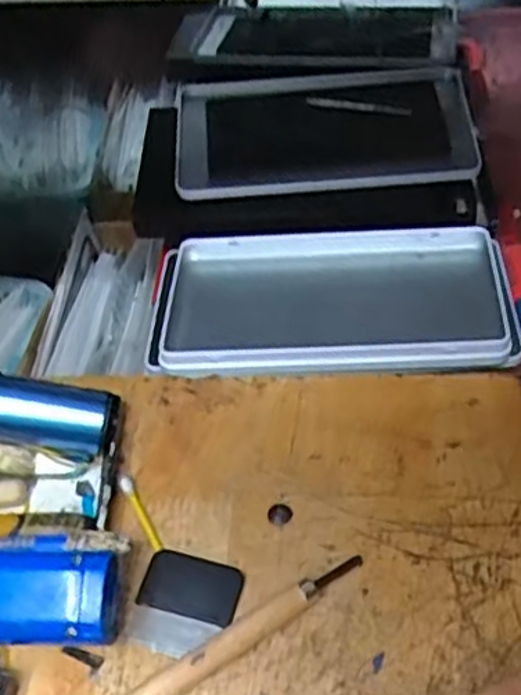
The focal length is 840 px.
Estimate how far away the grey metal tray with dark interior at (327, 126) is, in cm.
51.5
